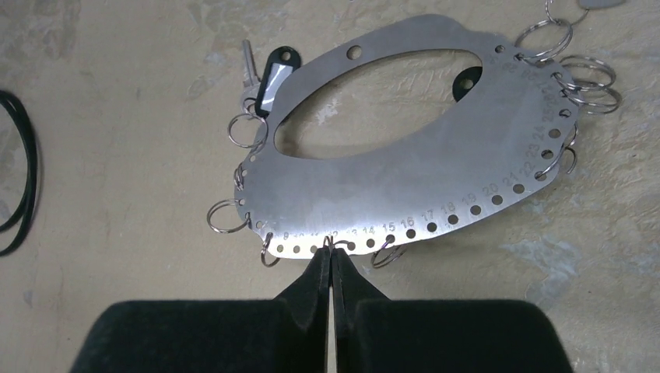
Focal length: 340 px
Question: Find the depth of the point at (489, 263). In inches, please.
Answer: About 6.5in

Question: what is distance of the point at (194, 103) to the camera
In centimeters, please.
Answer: About 24.0cm

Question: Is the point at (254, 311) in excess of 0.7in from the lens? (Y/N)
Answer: Y

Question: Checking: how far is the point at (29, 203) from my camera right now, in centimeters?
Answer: About 30.8cm

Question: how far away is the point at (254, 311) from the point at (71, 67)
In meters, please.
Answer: About 0.369m

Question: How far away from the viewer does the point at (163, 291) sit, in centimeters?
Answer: About 25.0cm

